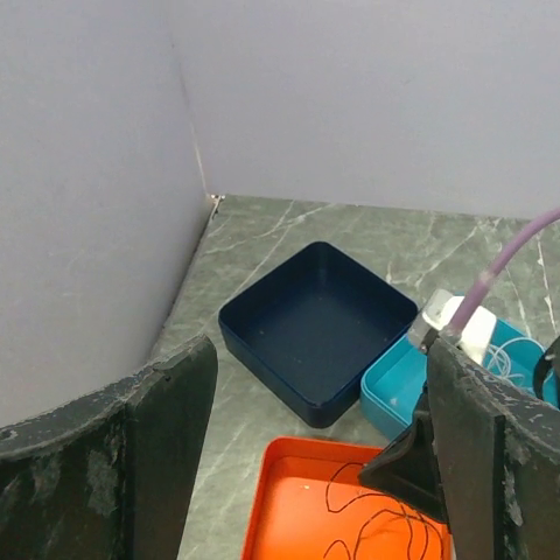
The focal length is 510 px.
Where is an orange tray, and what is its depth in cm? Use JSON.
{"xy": [296, 531], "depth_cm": 50.1}
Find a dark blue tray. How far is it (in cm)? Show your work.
Location: (320, 315)
Opposite edges: (263, 382), (366, 269)
Apparent size = √((366 − 263)² + (382 − 269)²) = 153 px
Actual size ≈ 19.8 cm
Distance from the camera = focal length × actual size / apparent size = 510 × 19.8 / 153 = 66.0 cm
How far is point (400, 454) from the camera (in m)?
0.35
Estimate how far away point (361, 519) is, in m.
0.51
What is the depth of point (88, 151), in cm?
49.4
